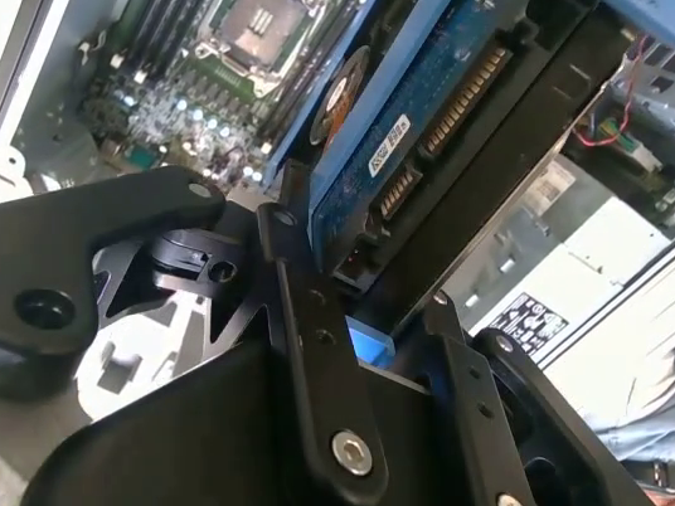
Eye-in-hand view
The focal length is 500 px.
1. What distance is the spot at x=205, y=156 from the camera at?
(A) 445 mm
(B) 637 mm
(C) 911 mm
(A) 445 mm
2. Tell me how far into the scene the spot at x=119, y=382 sits, measured from the camera.
(A) 349 mm
(B) 593 mm
(B) 593 mm
3. Say how far the spot at x=119, y=382 is from the spot at x=640, y=320.
(A) 628 mm
(B) 303 mm
(C) 146 mm
(A) 628 mm
4. Is the spot at x=95, y=4 nearer the camera than the spot at x=547, y=96 is?
(A) Yes
(B) No
(B) No
